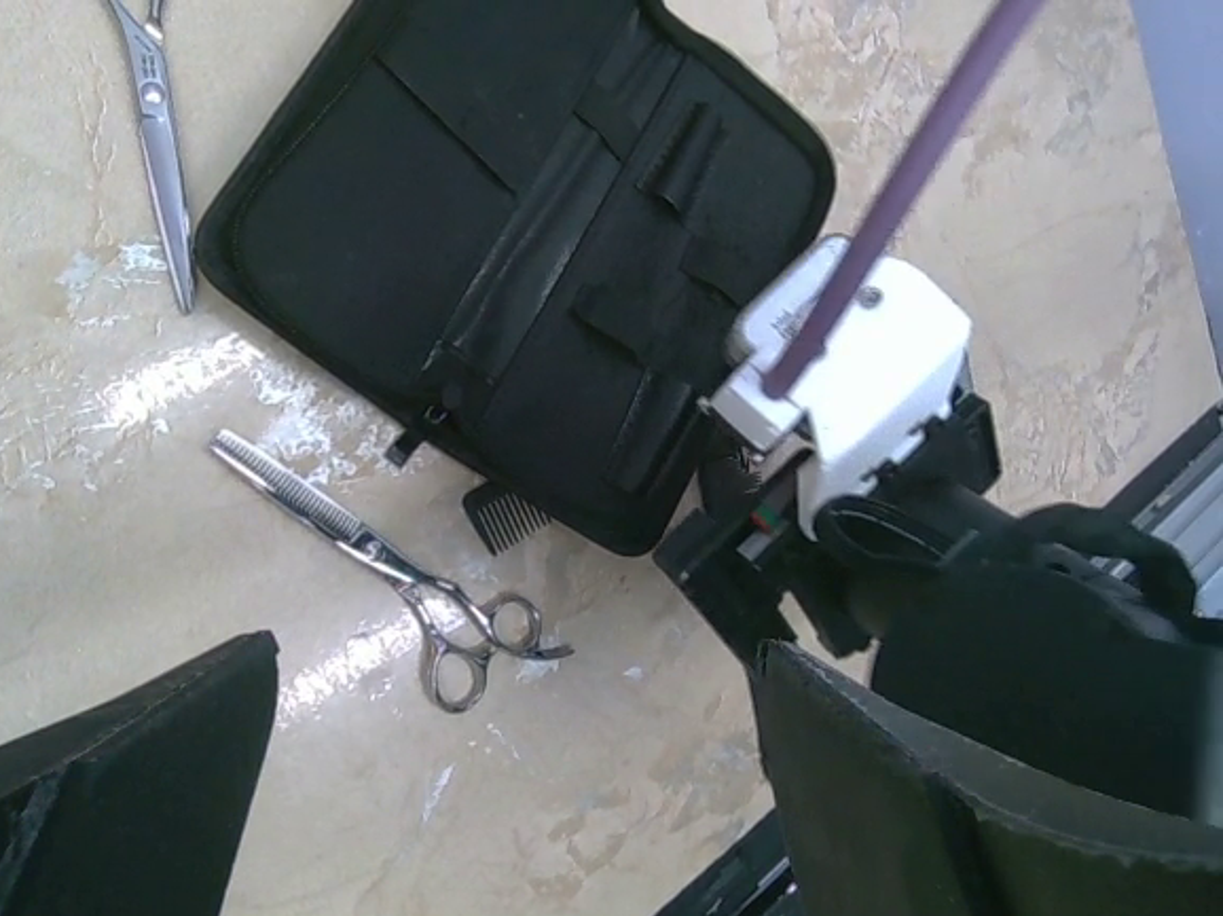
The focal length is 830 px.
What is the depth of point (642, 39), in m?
0.352
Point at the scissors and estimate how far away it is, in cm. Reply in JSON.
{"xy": [271, 477], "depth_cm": 29.7}
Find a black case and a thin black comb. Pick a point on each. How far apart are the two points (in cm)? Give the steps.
Black case: pixel (510, 212), depth ≈ 32.6 cm
Thin black comb: pixel (500, 517), depth ≈ 34.1 cm
Offset in the image plane ≈ 12.1 cm
Depth offset = 34.1 - 32.6 = 1.5 cm
Total distance = √(offset in the image plane² + depth offset²) = √(12.1² + 1.5²) = 12.2 cm
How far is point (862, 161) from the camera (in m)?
0.428
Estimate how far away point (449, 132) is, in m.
0.312
